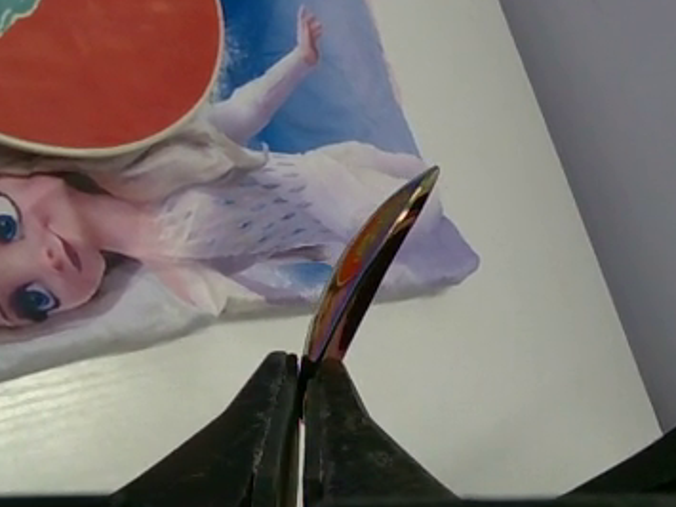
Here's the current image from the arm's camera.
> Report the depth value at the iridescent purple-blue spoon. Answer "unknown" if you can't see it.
Around 12.8 centimetres
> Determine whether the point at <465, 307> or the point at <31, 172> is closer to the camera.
The point at <31, 172>
